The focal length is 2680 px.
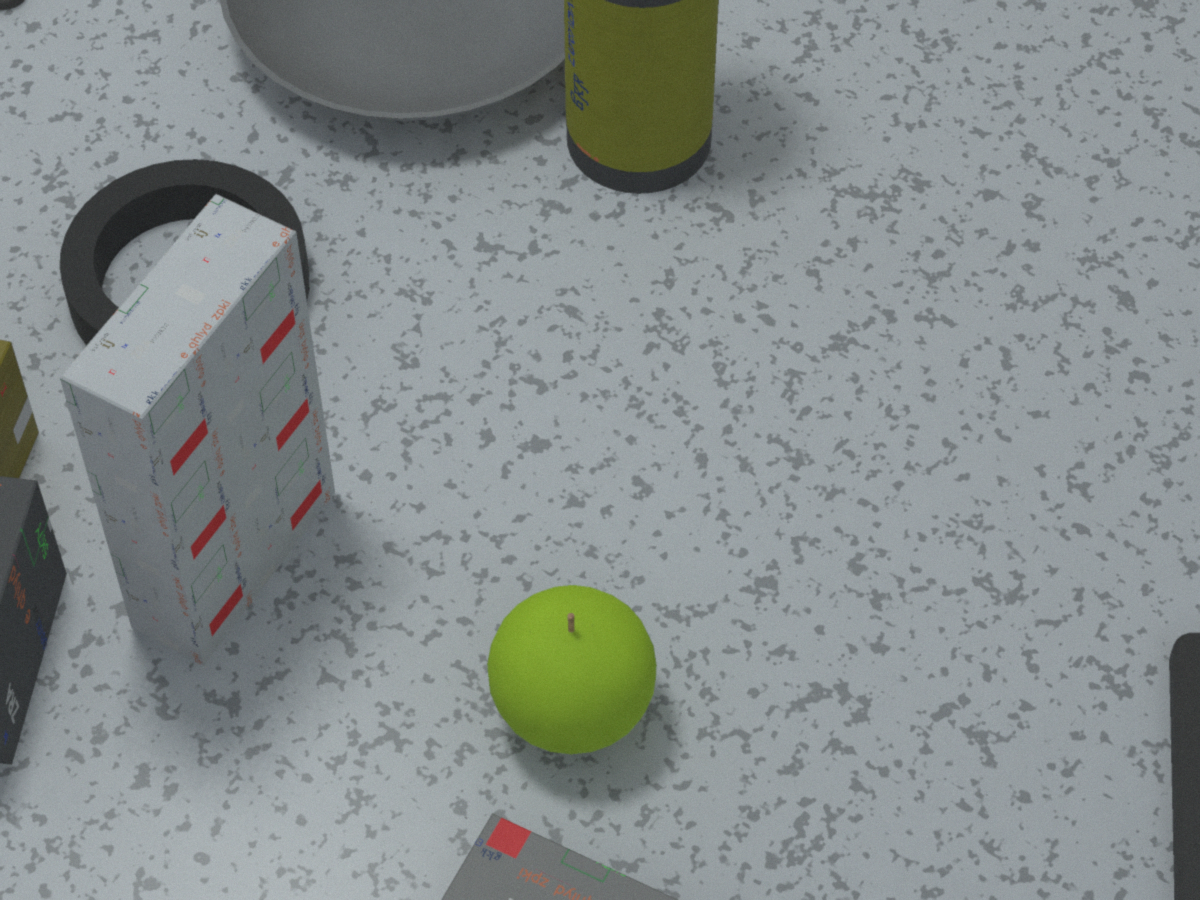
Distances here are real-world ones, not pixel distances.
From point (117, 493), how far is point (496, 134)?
31.5 cm

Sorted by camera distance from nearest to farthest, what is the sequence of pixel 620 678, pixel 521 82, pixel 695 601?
1. pixel 620 678
2. pixel 695 601
3. pixel 521 82

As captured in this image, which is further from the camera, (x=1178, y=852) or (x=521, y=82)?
(x=521, y=82)

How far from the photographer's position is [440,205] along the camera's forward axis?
46.86 inches

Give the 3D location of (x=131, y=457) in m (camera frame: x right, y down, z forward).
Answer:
(-0.165, 0.003, 0.945)

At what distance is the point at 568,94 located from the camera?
3.851 feet

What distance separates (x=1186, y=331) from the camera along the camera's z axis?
1150 mm

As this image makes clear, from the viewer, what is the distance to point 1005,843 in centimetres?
101.4

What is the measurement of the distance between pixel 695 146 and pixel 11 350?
1.032 ft

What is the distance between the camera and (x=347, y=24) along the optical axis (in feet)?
4.089

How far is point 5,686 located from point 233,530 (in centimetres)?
10.4

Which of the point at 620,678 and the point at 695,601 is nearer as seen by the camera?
the point at 620,678

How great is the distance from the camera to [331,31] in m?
1.244

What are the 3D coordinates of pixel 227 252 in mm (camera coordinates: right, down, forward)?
(-133, -71, 956)

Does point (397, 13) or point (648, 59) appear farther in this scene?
point (397, 13)

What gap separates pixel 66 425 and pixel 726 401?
278 millimetres

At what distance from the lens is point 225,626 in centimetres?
106.0

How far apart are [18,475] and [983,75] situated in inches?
18.62

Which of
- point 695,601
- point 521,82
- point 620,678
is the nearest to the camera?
point 620,678

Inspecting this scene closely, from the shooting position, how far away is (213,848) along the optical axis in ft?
3.325

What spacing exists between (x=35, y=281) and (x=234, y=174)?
3.87 inches

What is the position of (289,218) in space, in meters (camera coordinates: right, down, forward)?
(-0.134, -0.100, 1.155)

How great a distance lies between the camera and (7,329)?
115.2 cm
